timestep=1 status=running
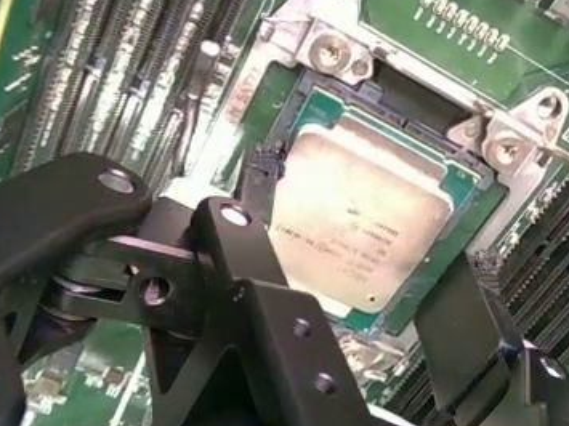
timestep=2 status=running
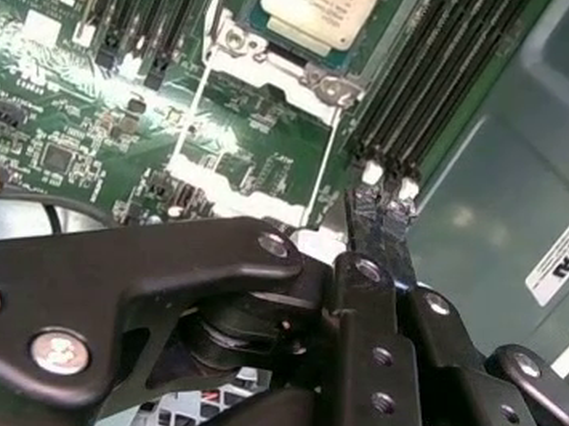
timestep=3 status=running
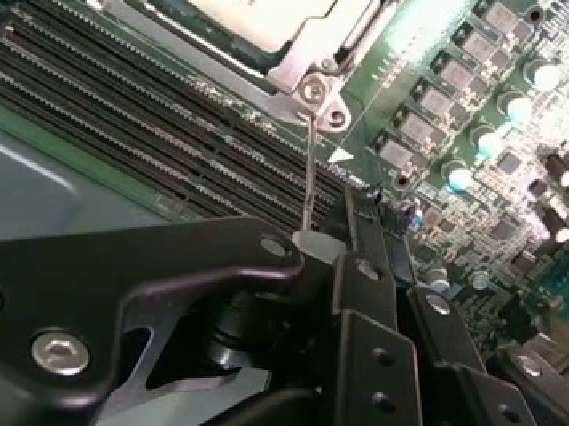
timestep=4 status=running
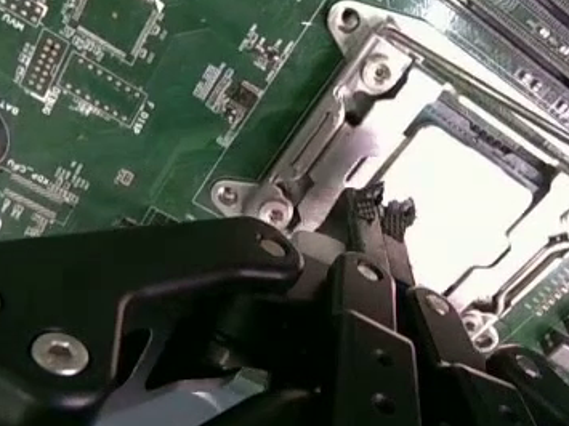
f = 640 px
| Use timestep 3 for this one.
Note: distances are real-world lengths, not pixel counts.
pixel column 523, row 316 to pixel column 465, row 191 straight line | 5 cm |
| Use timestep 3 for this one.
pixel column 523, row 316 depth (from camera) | 23 cm |
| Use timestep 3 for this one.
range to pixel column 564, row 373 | 22 cm |
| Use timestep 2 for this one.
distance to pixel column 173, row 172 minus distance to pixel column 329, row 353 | 15 cm |
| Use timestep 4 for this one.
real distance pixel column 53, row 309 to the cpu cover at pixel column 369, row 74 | 10 cm |
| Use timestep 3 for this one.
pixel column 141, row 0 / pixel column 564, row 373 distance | 19 cm |
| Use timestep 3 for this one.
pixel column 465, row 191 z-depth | 22 cm |
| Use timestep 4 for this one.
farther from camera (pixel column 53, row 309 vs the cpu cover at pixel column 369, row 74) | The cpu cover at pixel column 369, row 74 |
